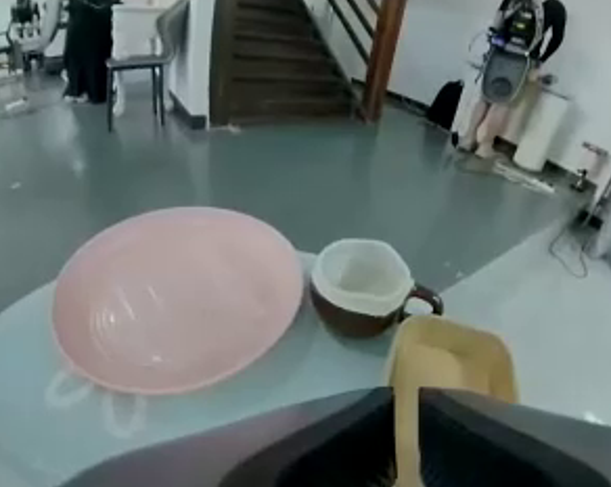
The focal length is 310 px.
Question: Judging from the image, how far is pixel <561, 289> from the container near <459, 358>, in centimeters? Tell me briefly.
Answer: The distance of pixel <561, 289> from the container near <459, 358> is about 171.2 cm.

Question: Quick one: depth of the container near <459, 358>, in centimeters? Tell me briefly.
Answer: Seen from the camera, the container near <459, 358> lies at a depth of 29.4 cm.

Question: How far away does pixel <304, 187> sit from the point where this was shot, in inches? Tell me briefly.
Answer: Pixel <304, 187> has a depth from the camera of 63.2 in.

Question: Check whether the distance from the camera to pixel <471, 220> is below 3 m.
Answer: Yep

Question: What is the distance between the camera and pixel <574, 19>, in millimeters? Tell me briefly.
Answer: Pixel <574, 19> sits 1731 mm from the camera.

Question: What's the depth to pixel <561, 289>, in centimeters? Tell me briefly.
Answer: In camera coordinates, pixel <561, 289> has a depth of 141.3 cm.

